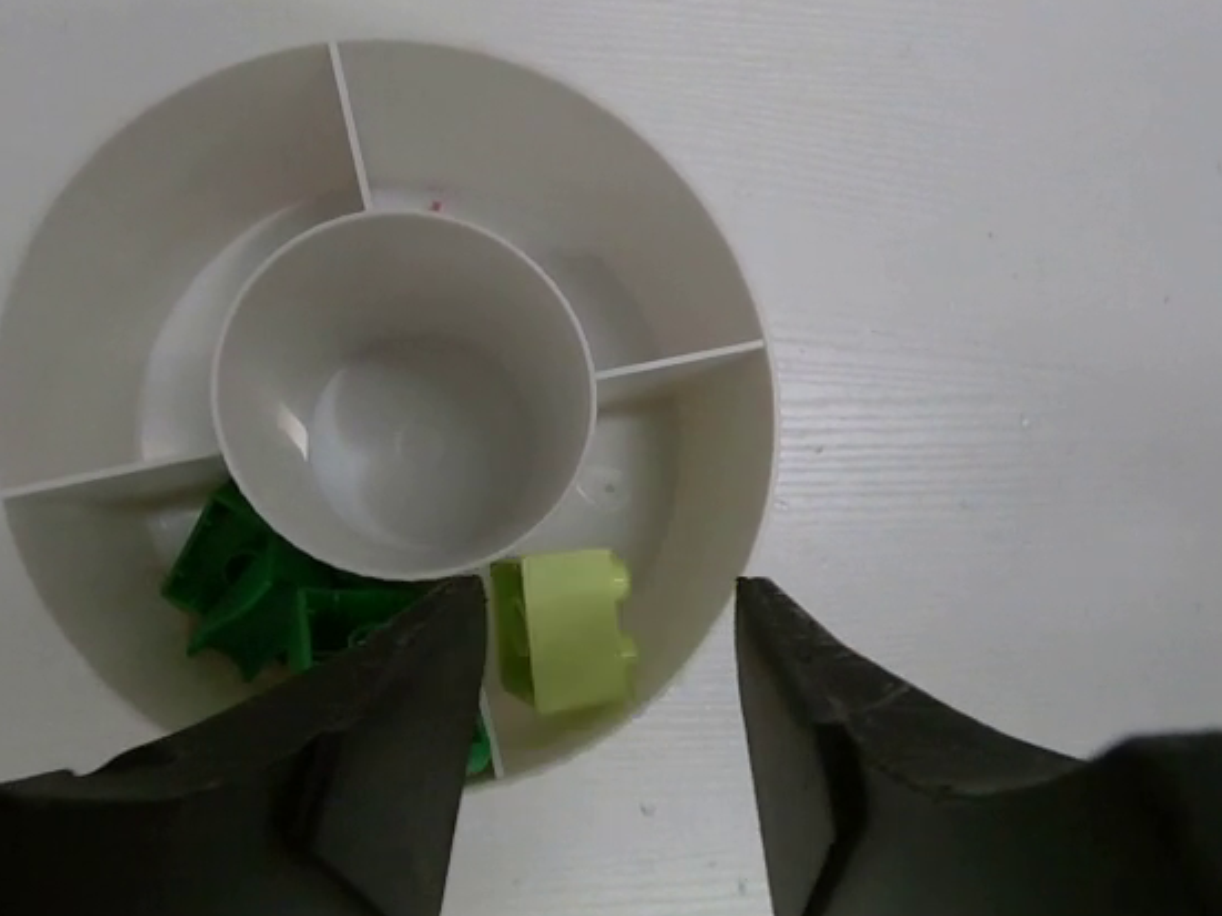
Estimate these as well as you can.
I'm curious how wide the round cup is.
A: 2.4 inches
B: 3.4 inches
A
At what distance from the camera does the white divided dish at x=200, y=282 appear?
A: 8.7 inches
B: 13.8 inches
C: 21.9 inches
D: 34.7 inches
A
